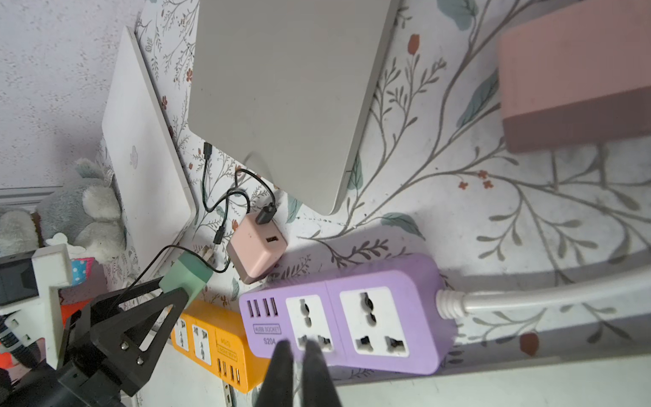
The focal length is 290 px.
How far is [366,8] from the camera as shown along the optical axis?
161 millimetres

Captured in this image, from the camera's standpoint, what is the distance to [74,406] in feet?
0.735

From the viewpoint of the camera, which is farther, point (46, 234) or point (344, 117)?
point (46, 234)

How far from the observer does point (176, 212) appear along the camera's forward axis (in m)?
0.337

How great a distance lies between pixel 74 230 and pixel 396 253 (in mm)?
548

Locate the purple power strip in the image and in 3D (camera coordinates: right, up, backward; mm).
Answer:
[378, 275], at (27, -35, -157)

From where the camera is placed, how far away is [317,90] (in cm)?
18.8

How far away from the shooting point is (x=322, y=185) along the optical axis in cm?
19.5

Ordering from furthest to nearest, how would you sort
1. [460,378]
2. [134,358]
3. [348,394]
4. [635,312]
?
1. [134,358]
2. [348,394]
3. [460,378]
4. [635,312]

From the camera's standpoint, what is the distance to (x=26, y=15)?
1.134 ft

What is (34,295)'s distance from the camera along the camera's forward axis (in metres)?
0.214

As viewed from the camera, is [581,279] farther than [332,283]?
No

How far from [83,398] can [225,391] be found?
136mm

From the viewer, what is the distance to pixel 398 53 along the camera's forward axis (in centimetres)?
16.8

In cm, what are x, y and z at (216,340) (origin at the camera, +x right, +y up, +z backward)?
(-10.7, -12.4, -27.2)

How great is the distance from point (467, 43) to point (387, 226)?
0.329 feet

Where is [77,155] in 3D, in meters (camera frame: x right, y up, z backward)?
(-0.584, 0.105, -0.609)

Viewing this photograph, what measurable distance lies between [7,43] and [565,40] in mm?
622
